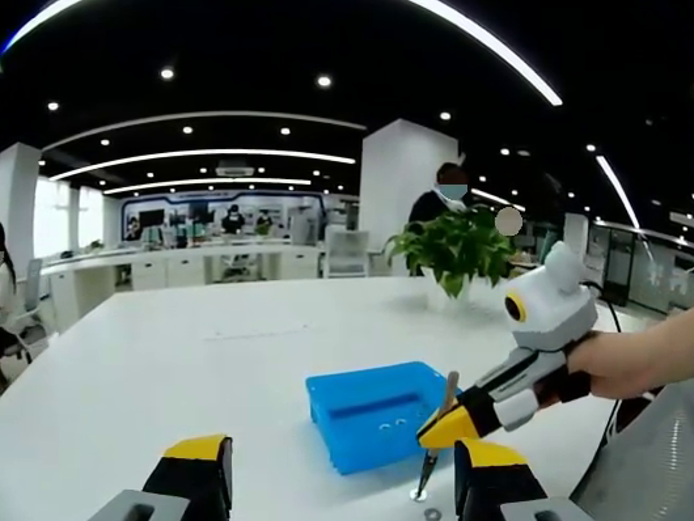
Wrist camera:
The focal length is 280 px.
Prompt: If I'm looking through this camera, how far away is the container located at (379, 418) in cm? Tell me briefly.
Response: Measured from the camera, the container located at (379, 418) is 29.7 cm away.

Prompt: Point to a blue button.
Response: There isn't a blue button in this view.

